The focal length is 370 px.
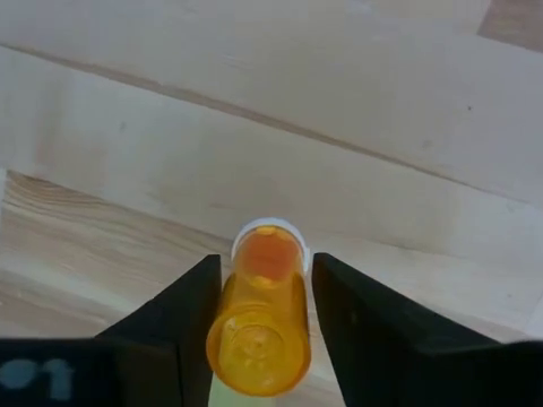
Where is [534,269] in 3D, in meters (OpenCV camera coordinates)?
(0.089, 0.023, 0.133)

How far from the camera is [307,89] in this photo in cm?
12.2

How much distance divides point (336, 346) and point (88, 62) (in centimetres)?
12.1

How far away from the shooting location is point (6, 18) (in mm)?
121

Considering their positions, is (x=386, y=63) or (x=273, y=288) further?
(x=386, y=63)

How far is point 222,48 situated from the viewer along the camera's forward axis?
0.395ft

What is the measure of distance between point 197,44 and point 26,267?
0.370 ft

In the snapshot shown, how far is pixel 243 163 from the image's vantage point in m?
0.13

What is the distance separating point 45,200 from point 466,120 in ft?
0.50

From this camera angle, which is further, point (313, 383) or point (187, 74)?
point (313, 383)

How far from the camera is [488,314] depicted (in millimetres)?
137

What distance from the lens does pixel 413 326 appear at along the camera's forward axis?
0.07 metres

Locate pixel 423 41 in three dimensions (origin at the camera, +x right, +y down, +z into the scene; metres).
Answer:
(0.047, -0.050, 0.118)

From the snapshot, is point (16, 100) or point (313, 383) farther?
point (313, 383)

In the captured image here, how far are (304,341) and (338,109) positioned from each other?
3.05 inches

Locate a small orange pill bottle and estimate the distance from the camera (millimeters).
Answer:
(258, 317), 73 millimeters

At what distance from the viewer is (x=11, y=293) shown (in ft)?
0.48

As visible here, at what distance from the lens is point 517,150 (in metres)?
0.12
